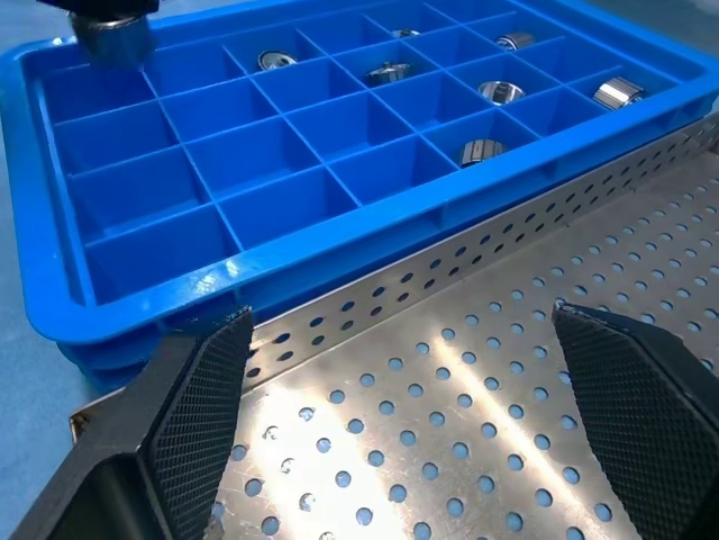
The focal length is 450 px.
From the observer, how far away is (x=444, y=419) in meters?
0.19

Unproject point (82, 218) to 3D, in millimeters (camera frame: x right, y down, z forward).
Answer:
(-133, -24, 217)

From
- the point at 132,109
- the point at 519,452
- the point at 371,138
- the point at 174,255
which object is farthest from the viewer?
the point at 371,138

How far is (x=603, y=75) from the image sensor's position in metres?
0.31

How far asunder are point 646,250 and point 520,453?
15.5 centimetres

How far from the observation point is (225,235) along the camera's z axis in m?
0.21

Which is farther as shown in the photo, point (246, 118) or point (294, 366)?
point (246, 118)

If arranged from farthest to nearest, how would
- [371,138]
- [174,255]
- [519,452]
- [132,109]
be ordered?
[371,138] > [132,109] > [174,255] > [519,452]

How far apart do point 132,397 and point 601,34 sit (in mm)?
391

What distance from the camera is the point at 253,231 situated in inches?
9.07

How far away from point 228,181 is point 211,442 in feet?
0.68

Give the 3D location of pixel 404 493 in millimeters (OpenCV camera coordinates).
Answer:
(20, 87, 168)

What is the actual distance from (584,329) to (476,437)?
4.32 inches

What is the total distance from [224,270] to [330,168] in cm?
9.7

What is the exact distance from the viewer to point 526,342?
212 mm

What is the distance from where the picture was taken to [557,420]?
0.19 meters

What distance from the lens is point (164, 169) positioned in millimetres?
235

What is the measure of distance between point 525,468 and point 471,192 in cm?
11.5

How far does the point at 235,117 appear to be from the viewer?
0.29 metres

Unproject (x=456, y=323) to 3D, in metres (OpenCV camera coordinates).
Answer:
(0.051, 0.028, 0.218)

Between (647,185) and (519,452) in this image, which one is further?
(647,185)

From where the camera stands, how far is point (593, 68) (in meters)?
0.33

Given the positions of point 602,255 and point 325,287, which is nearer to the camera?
point 325,287
